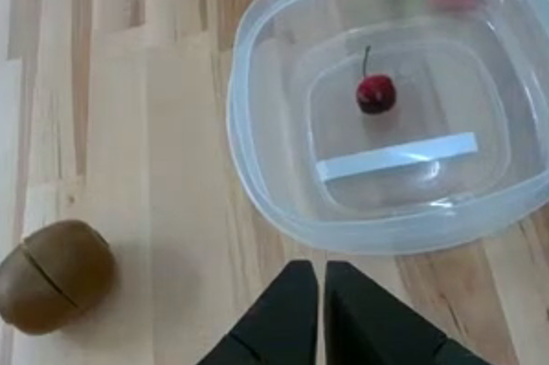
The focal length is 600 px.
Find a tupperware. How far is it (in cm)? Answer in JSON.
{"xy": [412, 101], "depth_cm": 34.6}
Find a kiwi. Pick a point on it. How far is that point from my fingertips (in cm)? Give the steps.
Where the fingertips would meet: at (330, 293), depth ~ 11.0 cm
Kiwi: at (52, 274), depth ~ 29.8 cm
Forward = object depth - fingertip depth = 29.8 - 11.0 = 18.8 cm
Right of the fingertips ~ -12.2 cm
Down from the fingertips ~ 2.4 cm
Distance = sqrt(forward**2 + right**2 + down**2) = sqrt(18.8**2 + (-12.2)**2 + 2.4**2) = 22.5 cm
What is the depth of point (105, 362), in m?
0.32
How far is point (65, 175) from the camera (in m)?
0.39
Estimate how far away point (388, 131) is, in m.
0.34
